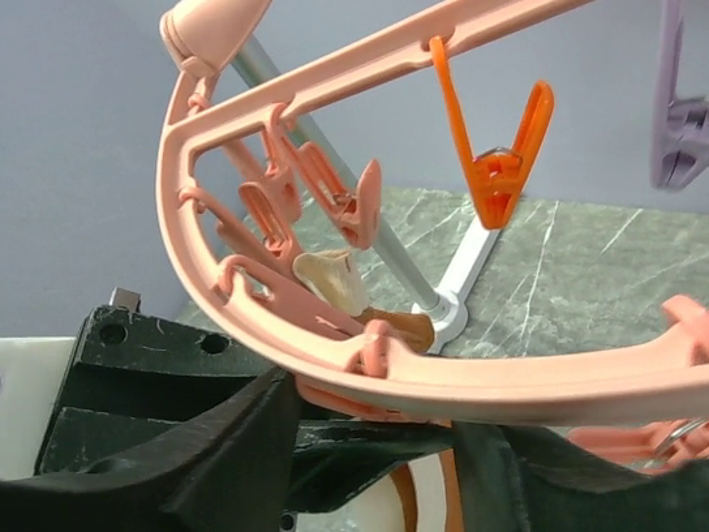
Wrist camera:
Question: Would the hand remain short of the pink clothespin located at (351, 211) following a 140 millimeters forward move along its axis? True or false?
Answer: False

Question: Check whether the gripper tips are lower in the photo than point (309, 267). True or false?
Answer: True.

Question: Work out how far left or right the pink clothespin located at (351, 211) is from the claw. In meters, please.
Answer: I'd say 0.011 meters left.

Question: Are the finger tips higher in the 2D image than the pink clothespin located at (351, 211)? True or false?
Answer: False.

